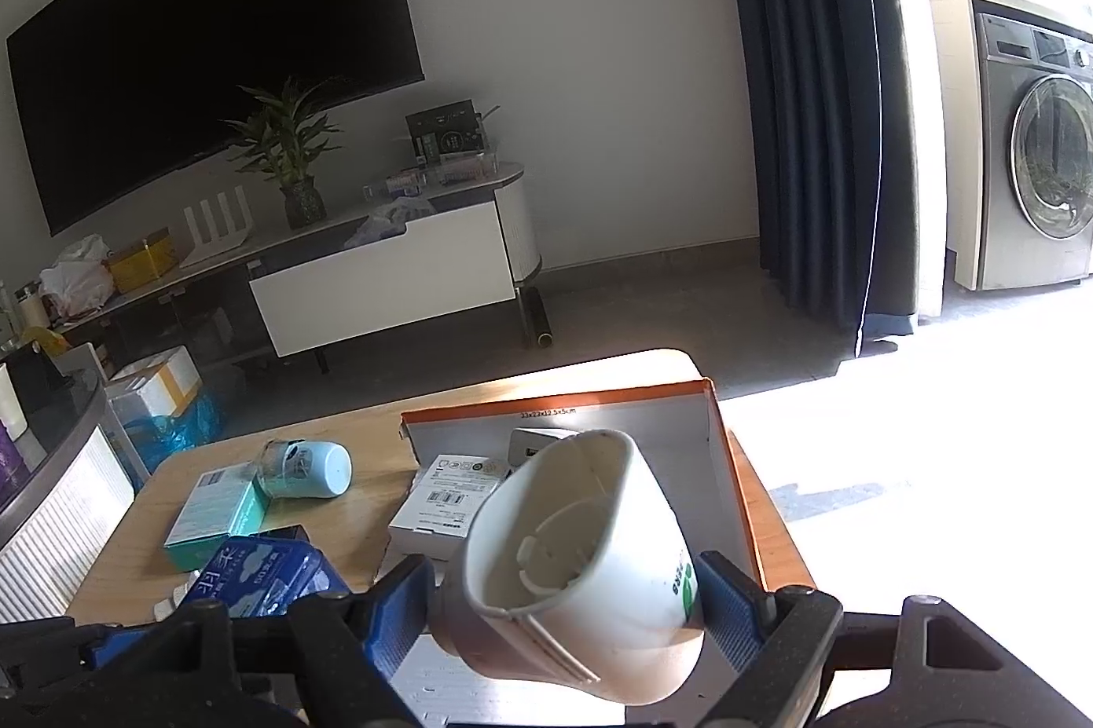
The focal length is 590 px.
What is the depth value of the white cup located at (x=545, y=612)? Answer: 9 cm
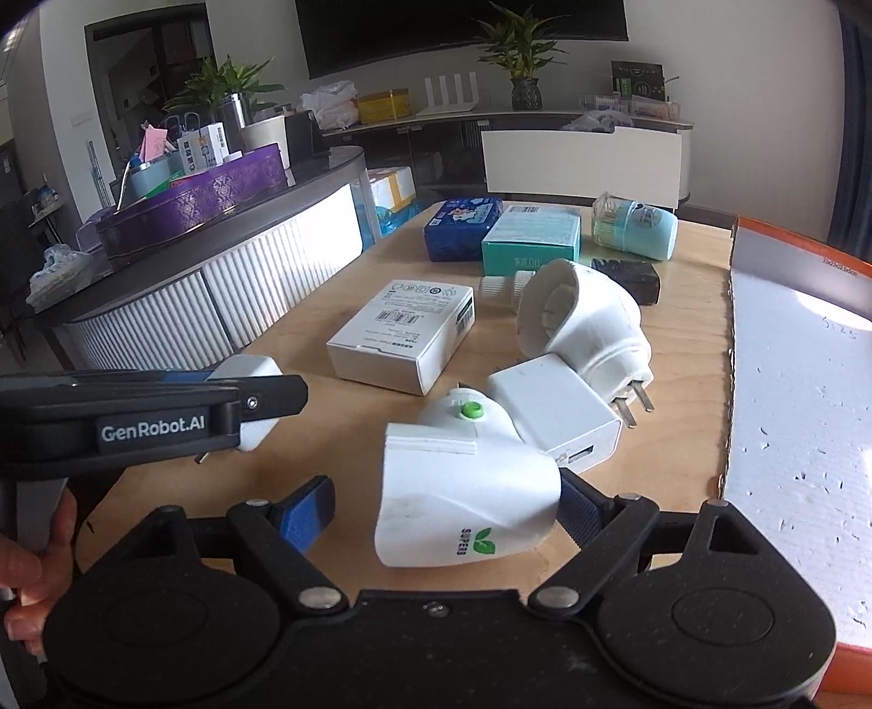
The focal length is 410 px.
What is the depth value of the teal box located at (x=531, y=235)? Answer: 28 cm
